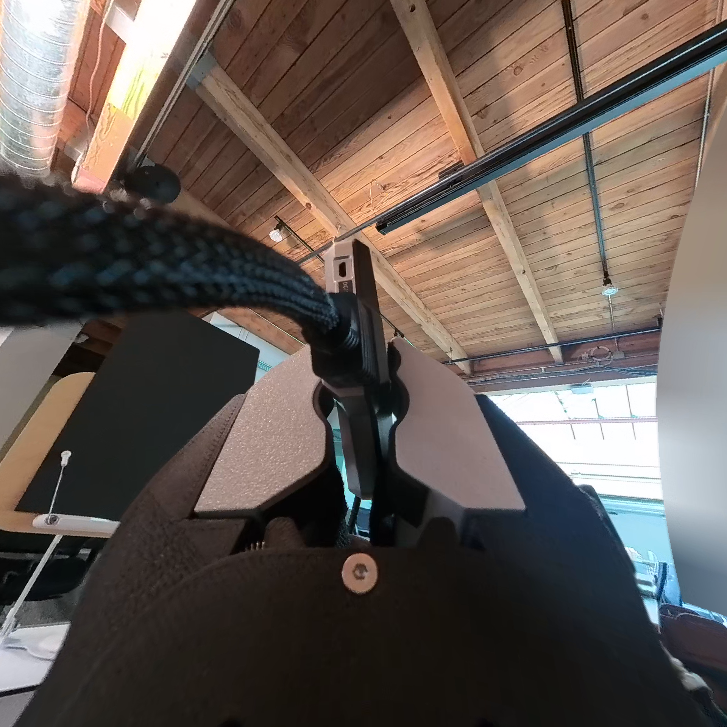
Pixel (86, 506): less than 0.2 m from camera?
no
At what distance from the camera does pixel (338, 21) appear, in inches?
Somewhere near 69.9 in.
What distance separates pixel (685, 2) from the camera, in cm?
Depth: 150.8 cm.
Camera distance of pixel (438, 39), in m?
It's about 1.732 m away.
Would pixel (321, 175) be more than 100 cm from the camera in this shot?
yes
